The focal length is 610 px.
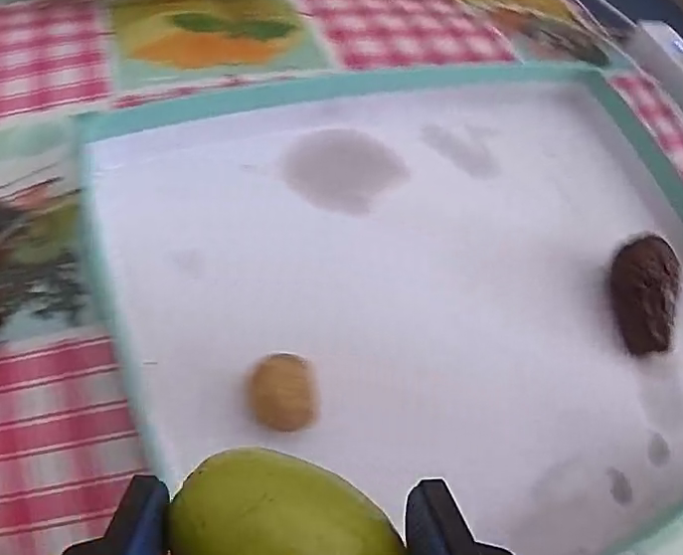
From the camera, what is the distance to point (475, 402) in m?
0.23

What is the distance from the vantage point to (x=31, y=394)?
0.20 m

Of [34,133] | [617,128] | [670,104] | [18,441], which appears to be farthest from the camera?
[670,104]

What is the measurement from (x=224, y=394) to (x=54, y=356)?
0.07 meters

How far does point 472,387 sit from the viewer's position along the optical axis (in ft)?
0.77

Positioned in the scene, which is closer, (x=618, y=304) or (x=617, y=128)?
(x=618, y=304)

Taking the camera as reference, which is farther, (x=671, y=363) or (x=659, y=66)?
(x=659, y=66)

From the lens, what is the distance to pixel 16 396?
196mm

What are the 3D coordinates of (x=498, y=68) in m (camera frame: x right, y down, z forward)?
(0.086, -0.113, 0.310)

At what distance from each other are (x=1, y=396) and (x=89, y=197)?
0.08 metres

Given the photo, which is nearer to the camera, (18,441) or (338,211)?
(18,441)

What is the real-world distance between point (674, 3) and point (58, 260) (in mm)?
650

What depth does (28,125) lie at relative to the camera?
0.26 meters

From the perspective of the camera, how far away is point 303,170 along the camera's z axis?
0.28 meters

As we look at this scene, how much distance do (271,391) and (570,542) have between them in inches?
5.18

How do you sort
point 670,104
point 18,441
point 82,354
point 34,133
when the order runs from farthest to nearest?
1. point 670,104
2. point 34,133
3. point 82,354
4. point 18,441

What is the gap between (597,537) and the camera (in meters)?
0.21

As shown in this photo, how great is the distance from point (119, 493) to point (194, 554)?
0.10 meters

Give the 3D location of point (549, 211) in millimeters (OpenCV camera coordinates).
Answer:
(106, -35, 297)

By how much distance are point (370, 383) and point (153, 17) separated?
0.24m

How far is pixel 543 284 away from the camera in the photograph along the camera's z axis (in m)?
0.27

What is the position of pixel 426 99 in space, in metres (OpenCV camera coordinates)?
(0.045, -0.092, 0.306)

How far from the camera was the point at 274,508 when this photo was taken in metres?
0.10
